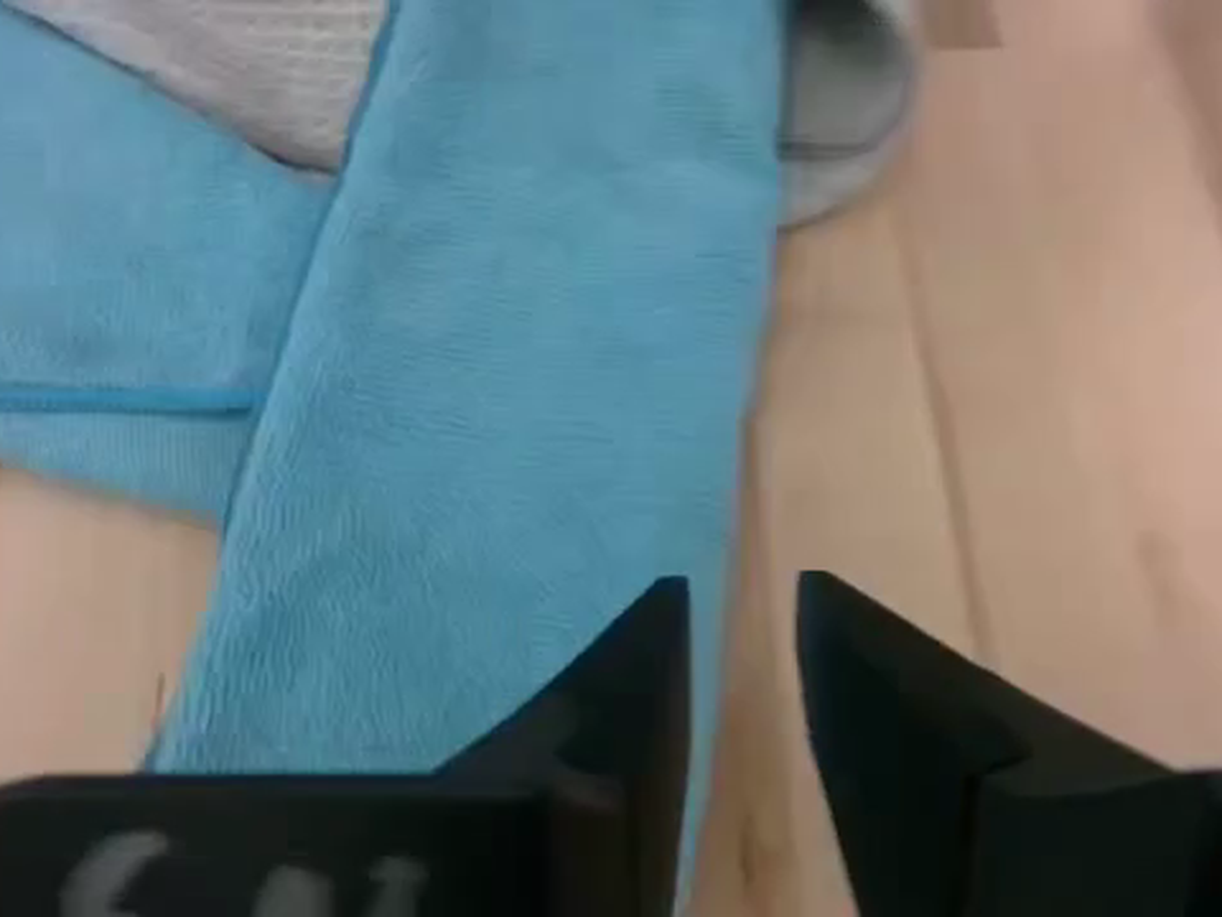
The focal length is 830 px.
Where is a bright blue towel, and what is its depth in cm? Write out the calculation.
Pixel: (487, 475)
Endpoints: (284, 355), (739, 427)
Apparent size = sqrt((739 - 284)**2 + (427 - 355)**2) = 461 px
Actual size ~ 9.7 cm
Distance from the camera = focal length * actual size / apparent size = 830 * 9.7 / 461 = 17.5 cm
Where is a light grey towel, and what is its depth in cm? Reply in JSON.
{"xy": [260, 62], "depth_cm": 21.7}
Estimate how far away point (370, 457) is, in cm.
16.1
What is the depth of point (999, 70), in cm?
24.8
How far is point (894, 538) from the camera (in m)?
0.189
